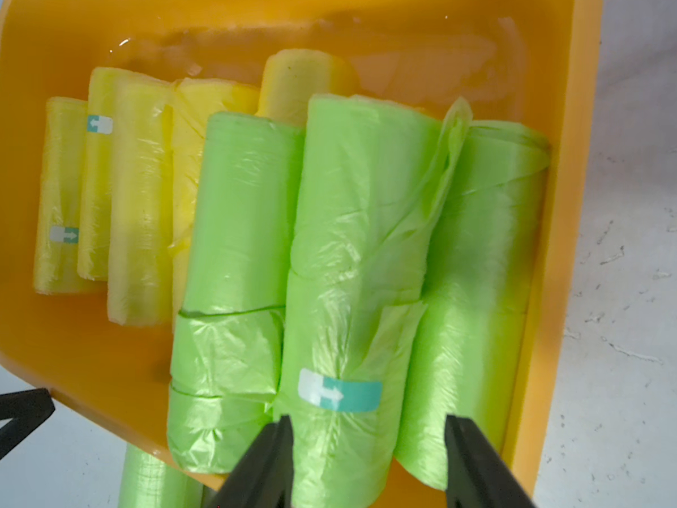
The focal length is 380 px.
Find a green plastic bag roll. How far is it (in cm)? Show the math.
Position in the image: (230, 323)
Opposite edges: (213, 473), (254, 116)
Size in pixels = sqrt((254 - 213)^2 + (473 - 116)^2) = 359 px
Actual size ≈ 12.4 cm
Distance = focal length * actual size / size in pixels = 380 * 12.4 / 359 = 13.1 cm
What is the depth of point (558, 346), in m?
0.120
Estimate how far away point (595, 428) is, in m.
0.178
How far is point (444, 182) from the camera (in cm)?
12.4
